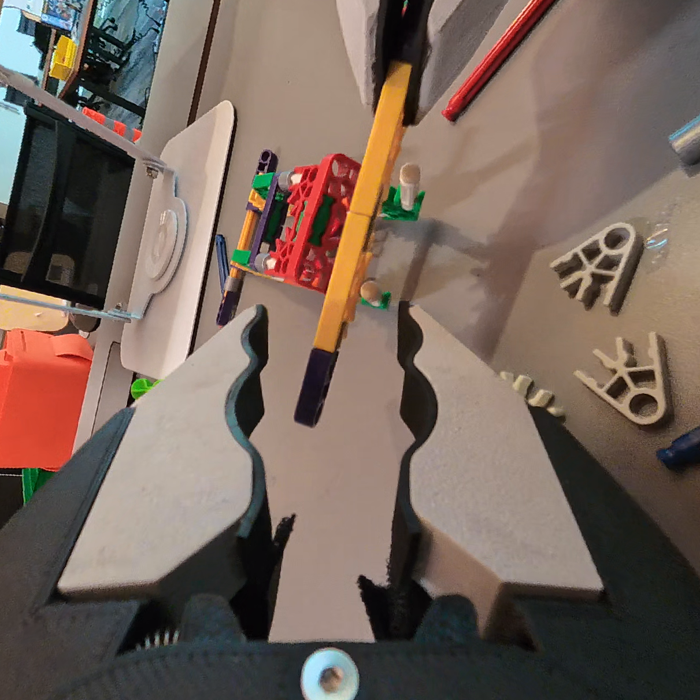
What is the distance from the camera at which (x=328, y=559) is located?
202 mm

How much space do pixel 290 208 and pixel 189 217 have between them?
8.64 inches

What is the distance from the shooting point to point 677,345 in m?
0.123

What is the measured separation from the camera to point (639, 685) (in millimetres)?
53

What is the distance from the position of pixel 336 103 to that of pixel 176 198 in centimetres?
20.0

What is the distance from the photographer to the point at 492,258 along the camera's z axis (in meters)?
0.169

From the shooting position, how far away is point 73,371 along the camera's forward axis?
151.3 cm

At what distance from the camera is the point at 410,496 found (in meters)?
0.074

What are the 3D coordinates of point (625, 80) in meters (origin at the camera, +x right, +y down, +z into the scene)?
(0.083, -0.082, 0.146)

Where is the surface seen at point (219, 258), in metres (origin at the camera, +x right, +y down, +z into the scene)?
(-0.091, -0.064, 0.322)

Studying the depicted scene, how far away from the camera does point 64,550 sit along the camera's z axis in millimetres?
64

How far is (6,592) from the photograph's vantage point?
59 millimetres

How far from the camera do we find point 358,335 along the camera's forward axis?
0.701 feet

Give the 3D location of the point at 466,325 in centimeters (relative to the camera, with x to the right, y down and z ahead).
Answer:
(4.2, -0.9, 17.2)

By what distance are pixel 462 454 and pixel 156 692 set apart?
0.183ft
